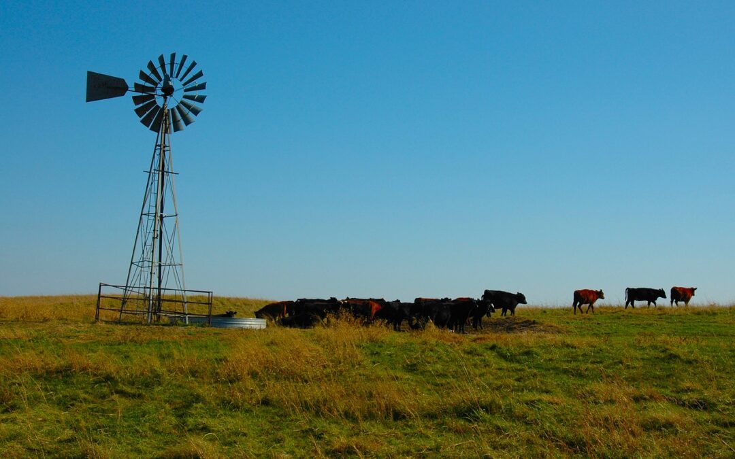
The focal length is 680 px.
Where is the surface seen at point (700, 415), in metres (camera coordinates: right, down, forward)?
(5.99, 3.34, 12.26)

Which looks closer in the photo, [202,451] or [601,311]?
[202,451]

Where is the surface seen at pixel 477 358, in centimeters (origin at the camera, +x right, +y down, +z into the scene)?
(272, 320, 1689)

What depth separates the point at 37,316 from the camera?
90.3ft

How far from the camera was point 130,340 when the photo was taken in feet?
64.4

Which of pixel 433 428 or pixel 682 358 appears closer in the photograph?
pixel 433 428

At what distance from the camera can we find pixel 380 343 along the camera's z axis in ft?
63.1

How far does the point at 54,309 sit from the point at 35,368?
713 inches

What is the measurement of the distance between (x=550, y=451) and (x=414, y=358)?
260 inches

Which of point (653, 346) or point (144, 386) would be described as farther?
point (653, 346)

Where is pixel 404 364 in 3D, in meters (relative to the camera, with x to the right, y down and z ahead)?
(0.90, 3.28, 16.52)

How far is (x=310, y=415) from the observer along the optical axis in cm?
1281

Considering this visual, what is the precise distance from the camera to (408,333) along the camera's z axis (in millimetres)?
22609

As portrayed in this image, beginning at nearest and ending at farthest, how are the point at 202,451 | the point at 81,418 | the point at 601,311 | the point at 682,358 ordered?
the point at 202,451, the point at 81,418, the point at 682,358, the point at 601,311

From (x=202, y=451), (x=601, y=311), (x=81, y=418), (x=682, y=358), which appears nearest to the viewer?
(x=202, y=451)

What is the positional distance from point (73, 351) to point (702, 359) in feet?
50.6

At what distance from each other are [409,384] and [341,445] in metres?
3.95

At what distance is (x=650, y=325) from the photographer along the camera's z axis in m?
27.2

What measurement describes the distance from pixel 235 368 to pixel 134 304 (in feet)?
76.0

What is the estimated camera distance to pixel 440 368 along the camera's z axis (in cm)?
1597

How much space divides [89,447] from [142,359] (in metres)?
5.73

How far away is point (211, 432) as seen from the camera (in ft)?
39.1

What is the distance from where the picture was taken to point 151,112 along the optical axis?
109ft
